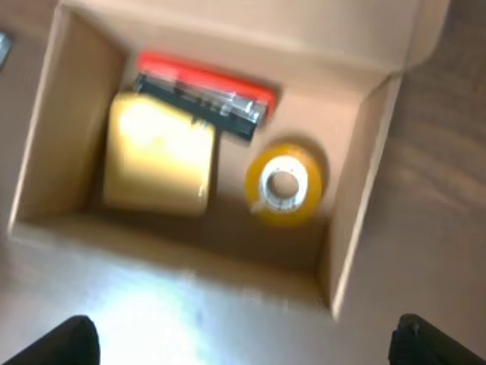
Does a 11 centimeters opening suffice to grasp the tape roll across its width? Write 1 for yes and 0 for no.
Answer: 1
How far away does the tape roll sit from the point where this was shot? Answer in cm. No need to be exact.
Answer: The camera is 33 centimeters from the tape roll.
